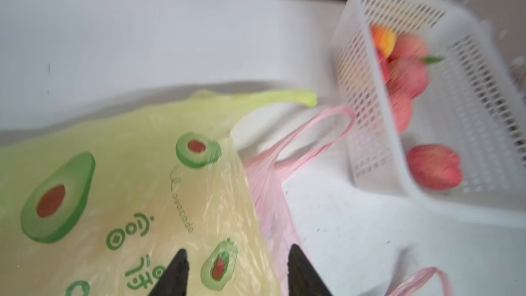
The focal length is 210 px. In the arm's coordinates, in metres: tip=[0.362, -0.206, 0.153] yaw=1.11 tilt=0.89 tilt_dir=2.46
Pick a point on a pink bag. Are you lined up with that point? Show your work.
Pink bag: at (267, 172)
Going straight down, the gripper lands at: (207, 244)
Offset right in the image ≈ 0.087 m
Offset up in the image ≈ 0.078 m
Image right, in the arm's axes = (cos(yaw), sin(yaw)) = (cos(1.11), sin(1.11)) = (0.445, 0.896)
Image up, in the arm's axes = (-sin(yaw), cos(yaw)) = (-0.896, 0.445)
Move = offset right · image right + offset up · image up = 0.087 · (0.445, 0.896) + 0.078 · (-0.896, 0.445) = (-0.031, 0.113) m
Target = tip + move = (0.362, -0.206) + (-0.031, 0.113) = (0.331, -0.093) m
Length of the move = √((-0.031)² + 0.113²) = 0.117 m
Lined up (within 0.02 m)? 0.117 ≥ 0.02, so no
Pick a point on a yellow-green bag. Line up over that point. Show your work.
Yellow-green bag: at (66, 215)
Going straight down, the gripper lands at: (207, 244)
Offset right in the image ≈ -0.109 m
Offset up in the image ≈ 0.021 m
Image right, in the arm's axes = (cos(yaw), sin(yaw)) = (cos(1.11), sin(1.11)) = (0.445, 0.896)
Image up, in the arm's axes = (-sin(yaw), cos(yaw)) = (-0.896, 0.445)
Move = offset right · image right + offset up · image up = -0.109 · (0.445, 0.896) + 0.021 · (-0.896, 0.445) = (-0.067, -0.088) m
Target = tip + move = (0.362, -0.206) + (-0.067, -0.088) = (0.295, -0.294) m
Length of the move = √((-0.067)² + (-0.088)²) = 0.111 m
Already lined up (within 0.02 m)? 0.111 ≥ 0.02, so no
